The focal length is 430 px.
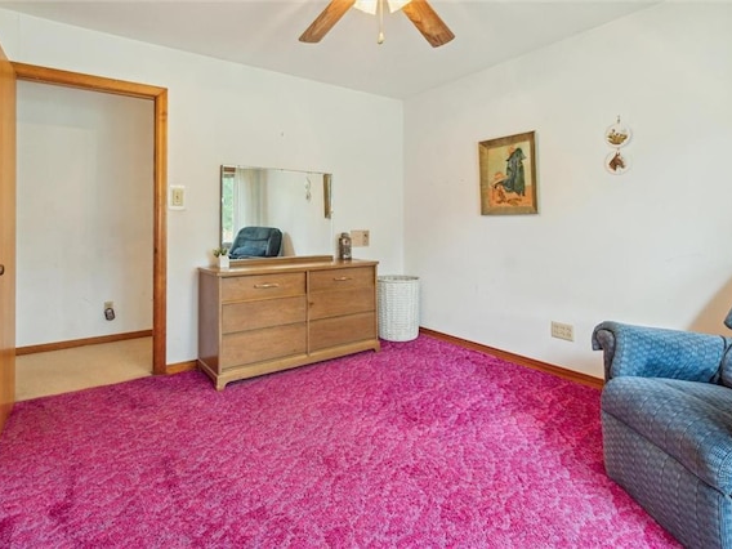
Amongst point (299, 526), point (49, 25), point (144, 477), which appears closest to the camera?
point (299, 526)

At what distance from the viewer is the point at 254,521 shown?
1544mm

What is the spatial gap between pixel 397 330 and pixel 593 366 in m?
1.60

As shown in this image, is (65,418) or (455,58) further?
(455,58)

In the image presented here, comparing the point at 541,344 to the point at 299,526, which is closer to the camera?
the point at 299,526

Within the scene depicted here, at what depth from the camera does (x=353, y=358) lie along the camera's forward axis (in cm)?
340

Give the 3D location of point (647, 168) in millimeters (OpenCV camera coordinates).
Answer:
(1665, -629, 2540)

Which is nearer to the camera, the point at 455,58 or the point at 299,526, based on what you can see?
the point at 299,526

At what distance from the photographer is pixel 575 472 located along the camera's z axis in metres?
1.82

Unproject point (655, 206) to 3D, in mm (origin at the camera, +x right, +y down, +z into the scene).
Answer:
(1701, -398, 2524)

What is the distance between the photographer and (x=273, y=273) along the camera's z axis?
3008mm

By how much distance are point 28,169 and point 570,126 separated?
4268 millimetres

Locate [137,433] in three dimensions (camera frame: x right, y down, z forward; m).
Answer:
(-1.17, 0.81, 2.19)

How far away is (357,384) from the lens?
2867mm

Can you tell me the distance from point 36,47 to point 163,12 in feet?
2.71

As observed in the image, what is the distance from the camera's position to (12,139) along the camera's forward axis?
2334 mm

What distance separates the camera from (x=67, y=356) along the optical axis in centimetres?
355

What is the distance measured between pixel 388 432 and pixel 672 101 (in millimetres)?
2416

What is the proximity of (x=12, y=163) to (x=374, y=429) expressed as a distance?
2425 mm

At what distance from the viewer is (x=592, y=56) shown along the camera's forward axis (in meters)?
2.76

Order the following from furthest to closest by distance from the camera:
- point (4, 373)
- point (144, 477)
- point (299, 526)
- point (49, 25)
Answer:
point (49, 25), point (4, 373), point (144, 477), point (299, 526)

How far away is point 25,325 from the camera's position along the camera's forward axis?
3636 mm

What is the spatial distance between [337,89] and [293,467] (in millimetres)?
3160
